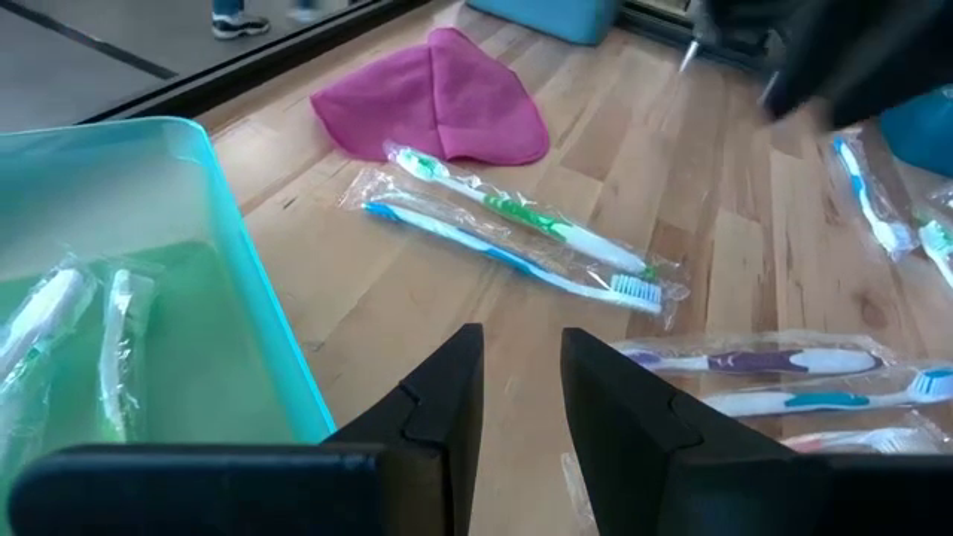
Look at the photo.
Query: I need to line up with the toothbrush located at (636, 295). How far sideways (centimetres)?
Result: Right by 8 cm
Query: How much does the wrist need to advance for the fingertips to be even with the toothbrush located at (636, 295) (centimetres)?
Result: 16 cm
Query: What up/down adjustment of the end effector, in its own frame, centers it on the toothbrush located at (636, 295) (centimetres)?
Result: Down by 5 cm
